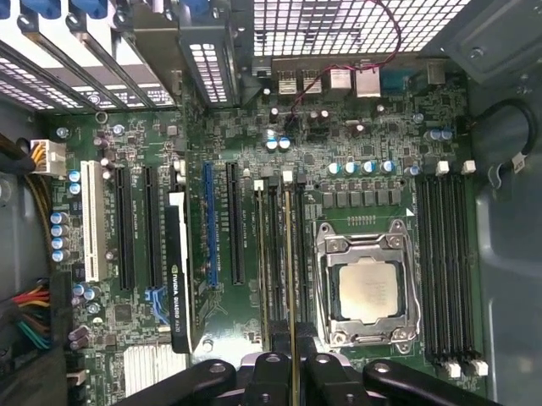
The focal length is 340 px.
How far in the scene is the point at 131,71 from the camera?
188 mm

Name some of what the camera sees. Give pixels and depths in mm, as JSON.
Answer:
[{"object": "graphics card", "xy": [178, 279], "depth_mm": 182}, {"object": "CPU socket", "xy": [368, 291], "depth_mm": 248}]

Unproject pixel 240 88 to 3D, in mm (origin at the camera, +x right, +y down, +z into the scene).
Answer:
(-20, -86, 240)

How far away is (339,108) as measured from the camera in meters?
0.26

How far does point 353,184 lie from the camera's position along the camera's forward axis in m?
0.26

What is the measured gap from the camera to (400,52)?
0.22 metres

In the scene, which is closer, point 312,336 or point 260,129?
point 312,336

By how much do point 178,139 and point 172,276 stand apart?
0.07 meters

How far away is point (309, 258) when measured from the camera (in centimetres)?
25.3

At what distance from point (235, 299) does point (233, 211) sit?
0.07 m

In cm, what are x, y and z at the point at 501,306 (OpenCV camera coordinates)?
(16.8, 7.2, 24.0)

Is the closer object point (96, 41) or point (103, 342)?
point (96, 41)

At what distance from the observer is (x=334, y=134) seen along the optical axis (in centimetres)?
25.6

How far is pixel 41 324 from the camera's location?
219 mm

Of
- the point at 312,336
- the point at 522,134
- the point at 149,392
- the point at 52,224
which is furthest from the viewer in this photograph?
the point at 52,224

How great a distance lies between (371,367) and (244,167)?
0.17m

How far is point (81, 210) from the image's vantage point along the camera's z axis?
24.4cm

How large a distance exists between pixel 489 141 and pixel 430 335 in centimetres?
15.1
